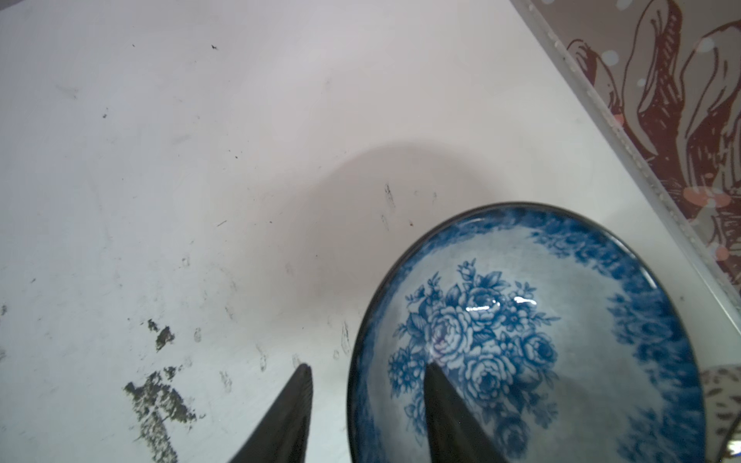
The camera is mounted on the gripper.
Sideways move to line up with the blue-white floral bowl seen at column 562, row 320, please. No need to be exact.
Answer: Right by 81 mm.
How far to go forward till I'm level with the blue-white floral bowl seen at column 562, row 320? No need to be exact.
Answer: 17 mm.
State the up/down offset of the blue-white floral bowl seen at column 562, row 320 from the gripper's pointing line in the gripper frame. No need to be exact.
Answer: Up by 8 mm.
